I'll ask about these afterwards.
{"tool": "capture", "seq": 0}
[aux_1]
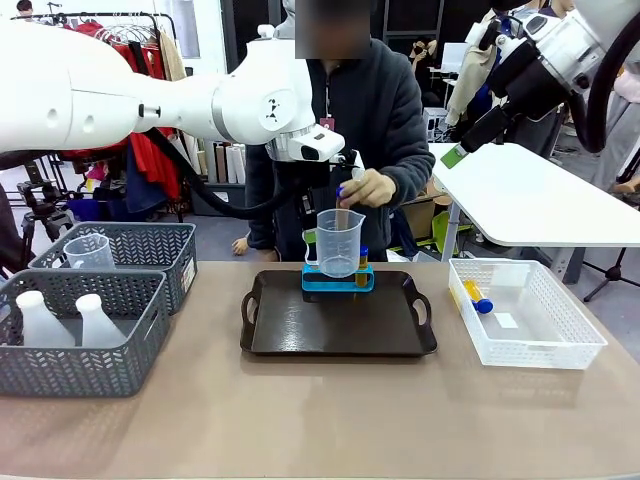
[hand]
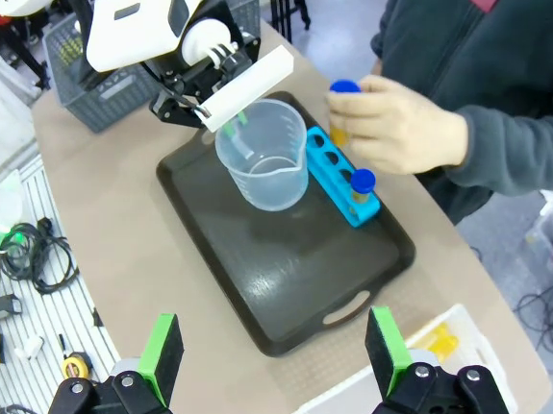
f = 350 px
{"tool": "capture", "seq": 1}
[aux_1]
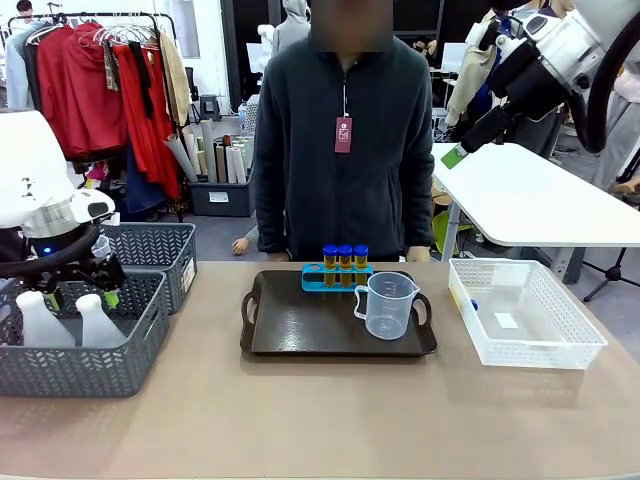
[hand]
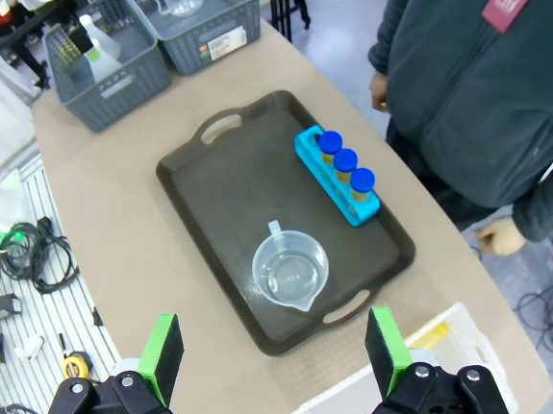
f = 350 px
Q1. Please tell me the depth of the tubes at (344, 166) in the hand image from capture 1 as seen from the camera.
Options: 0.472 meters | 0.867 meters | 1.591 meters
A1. 0.472 meters

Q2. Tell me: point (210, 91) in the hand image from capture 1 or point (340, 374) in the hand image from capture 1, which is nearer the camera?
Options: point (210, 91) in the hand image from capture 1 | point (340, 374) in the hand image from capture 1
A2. point (340, 374) in the hand image from capture 1

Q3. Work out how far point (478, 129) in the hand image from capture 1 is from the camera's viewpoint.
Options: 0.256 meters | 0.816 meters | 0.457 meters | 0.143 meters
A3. 0.457 meters

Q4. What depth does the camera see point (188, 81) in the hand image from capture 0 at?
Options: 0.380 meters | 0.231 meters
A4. 0.231 meters

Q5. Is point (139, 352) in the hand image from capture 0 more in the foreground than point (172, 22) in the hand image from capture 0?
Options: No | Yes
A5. No

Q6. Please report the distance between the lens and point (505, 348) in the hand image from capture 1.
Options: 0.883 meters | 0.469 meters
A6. 0.469 meters

